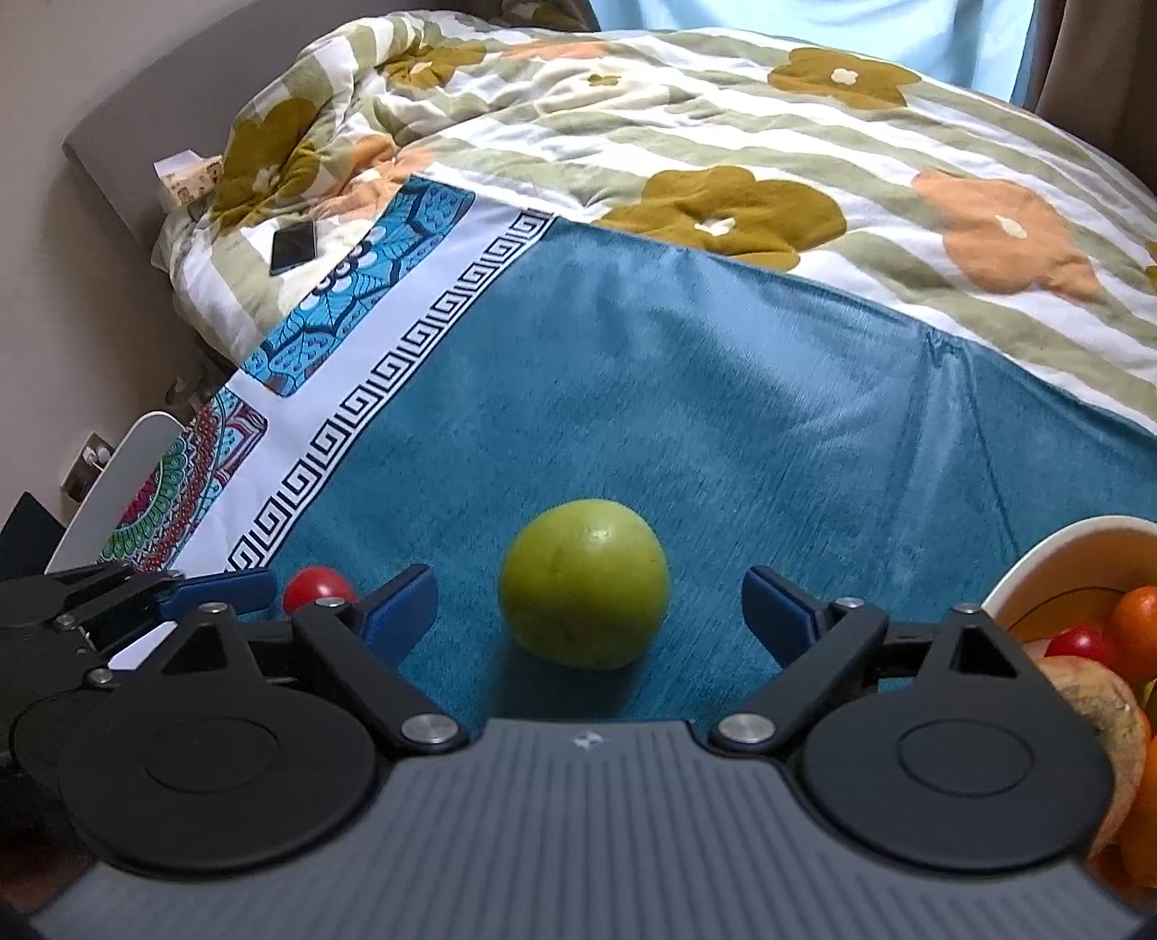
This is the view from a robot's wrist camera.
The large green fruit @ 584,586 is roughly 0.051 m across.
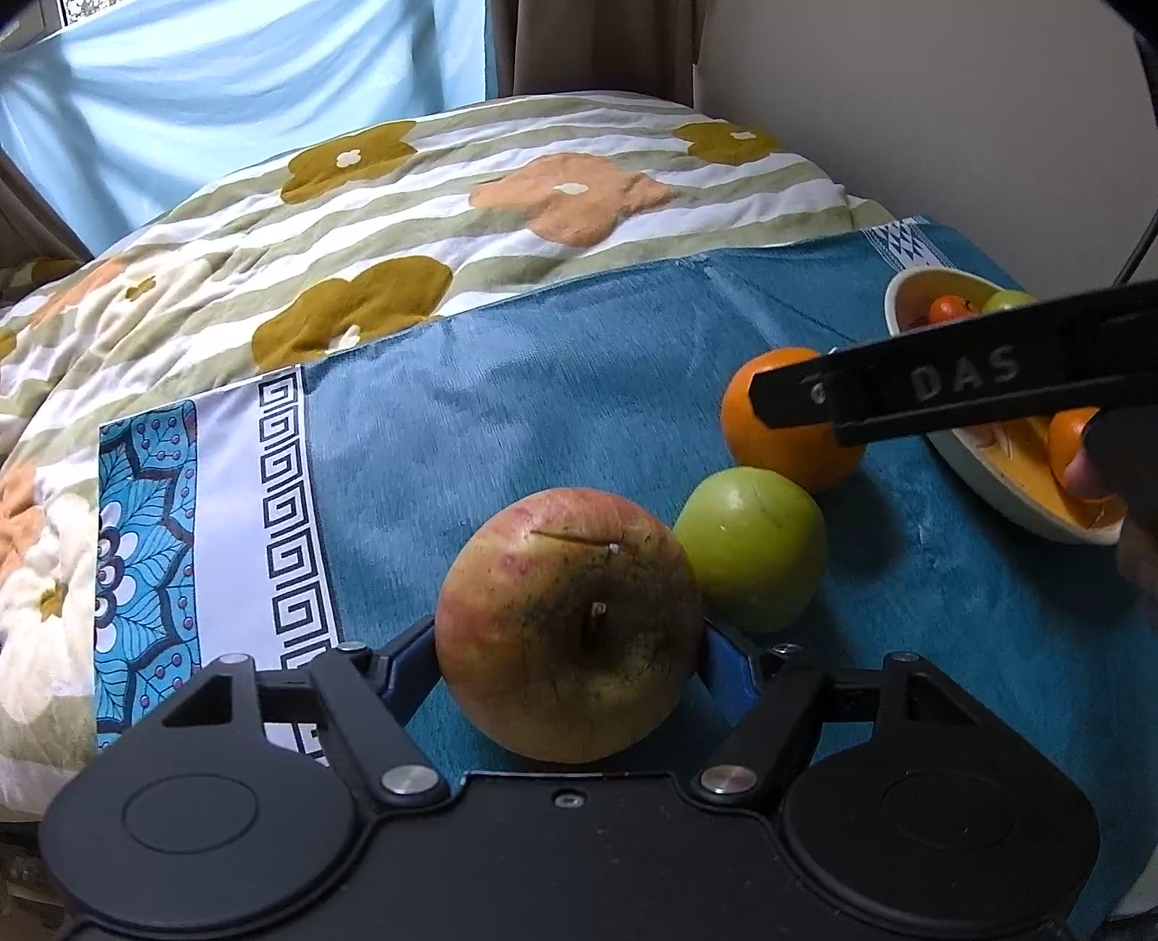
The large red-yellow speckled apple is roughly 0.061 m across.
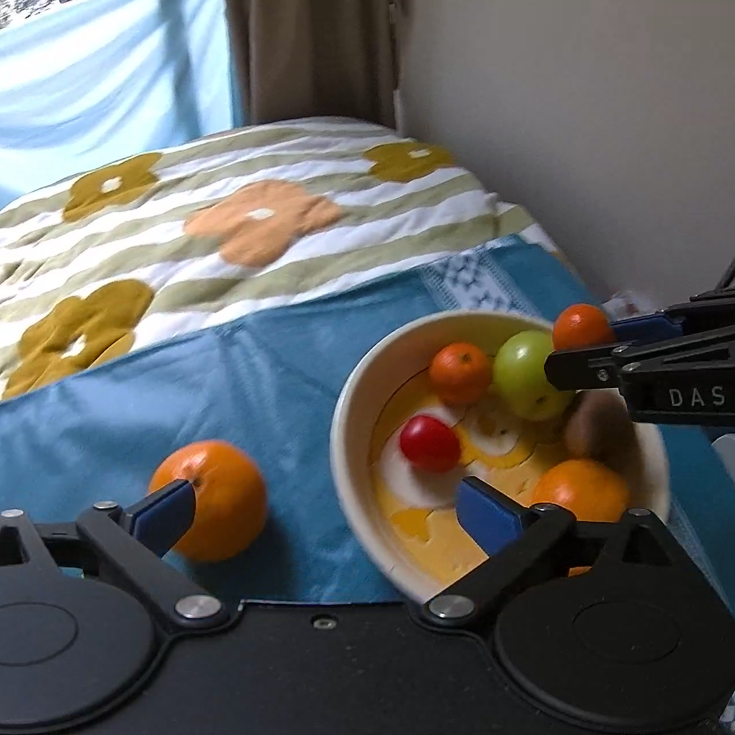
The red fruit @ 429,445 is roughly 0.035 m across.
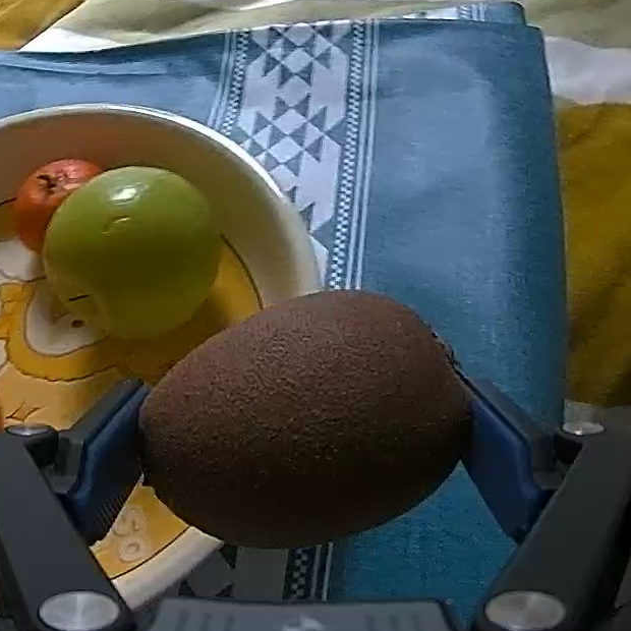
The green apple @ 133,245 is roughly 0.054 m across.
